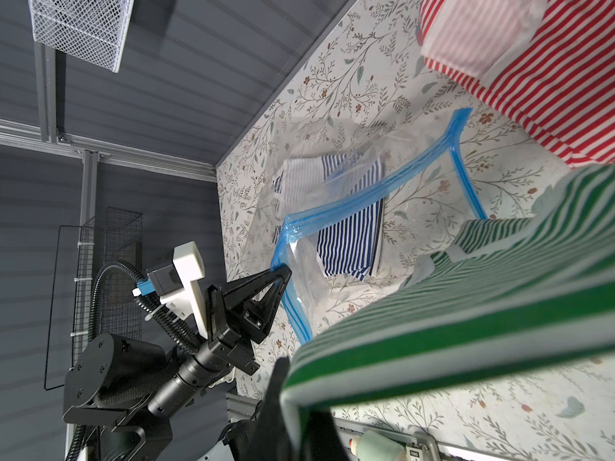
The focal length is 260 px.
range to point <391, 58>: 44cm
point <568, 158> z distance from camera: 26cm
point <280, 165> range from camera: 65cm
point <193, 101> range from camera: 68cm
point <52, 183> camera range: 66cm
